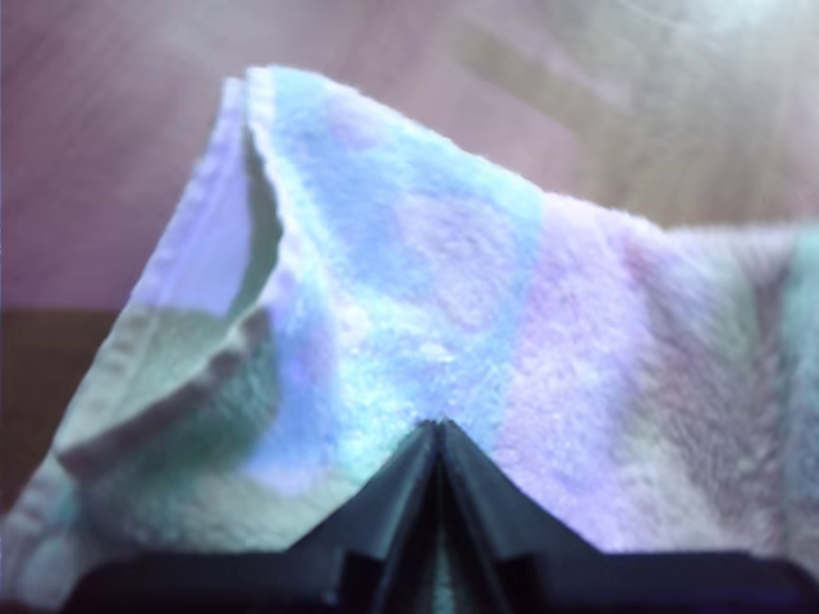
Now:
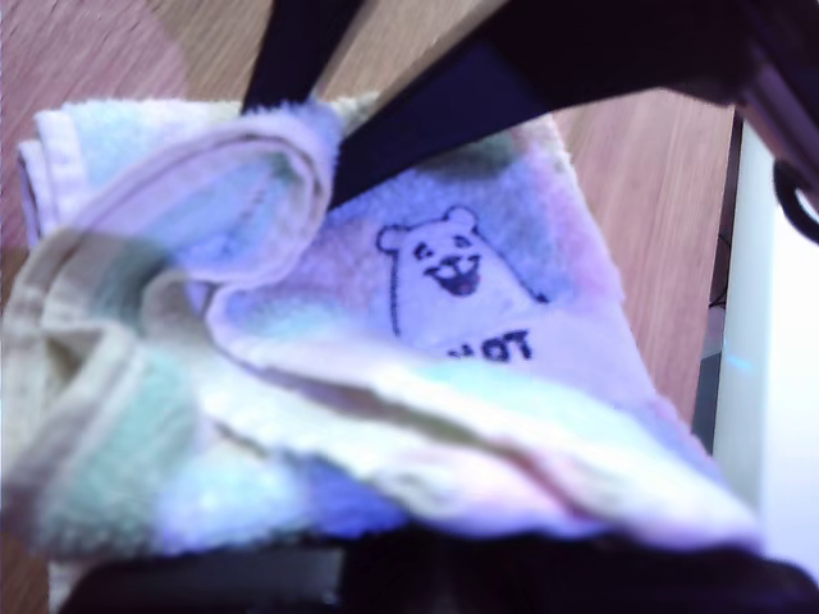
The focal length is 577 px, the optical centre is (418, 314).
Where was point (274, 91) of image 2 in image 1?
moved
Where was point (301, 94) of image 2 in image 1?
moved
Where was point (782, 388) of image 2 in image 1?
out of view
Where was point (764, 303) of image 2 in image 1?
out of view
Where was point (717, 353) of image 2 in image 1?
out of view
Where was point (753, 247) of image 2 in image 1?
out of view
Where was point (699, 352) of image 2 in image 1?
out of view
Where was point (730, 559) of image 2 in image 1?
on the gripper
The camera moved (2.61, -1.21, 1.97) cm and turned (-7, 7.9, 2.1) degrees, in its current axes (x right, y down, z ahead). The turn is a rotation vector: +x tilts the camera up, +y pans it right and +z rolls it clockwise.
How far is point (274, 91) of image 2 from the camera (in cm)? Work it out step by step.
Match in image 1: it moved, so can't triangulate
Depth by eye: about 9.1 cm
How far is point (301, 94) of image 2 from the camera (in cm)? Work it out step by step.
Match in image 1: it moved, so can't triangulate
Depth by eye: about 9.2 cm
